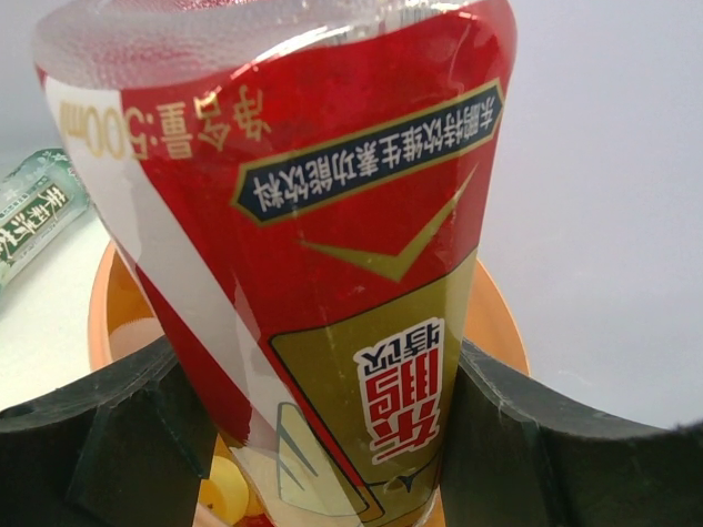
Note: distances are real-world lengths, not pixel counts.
Straight-line distance, pixel (348, 503) to pixel (67, 174): 0.430 m.
The Euclidean distance from pixel (397, 303) to pixel (44, 416) measures 0.054 m.
The segment joining pixel (322, 251) and pixel (53, 216) has a length of 0.434 m.
Pixel (53, 216) has a depth from the camera of 0.410 m.
Between pixel (44, 416) and pixel (67, 174), the one closer to the camera is pixel (44, 416).
Of pixel (348, 503) and pixel (322, 251), the more distant from the viewpoint is pixel (348, 503).
The image puts pixel (397, 303) at a depth of 0.072 m.
